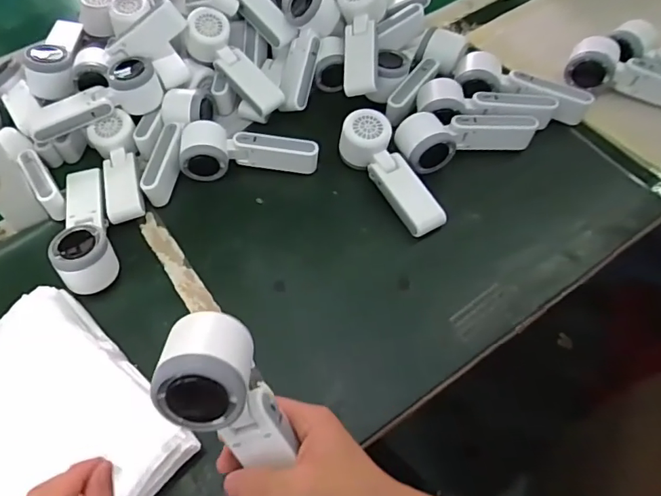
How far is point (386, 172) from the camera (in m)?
0.557
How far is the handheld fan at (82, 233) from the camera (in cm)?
55.9
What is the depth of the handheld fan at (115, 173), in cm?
61.0
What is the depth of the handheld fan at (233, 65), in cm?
65.9
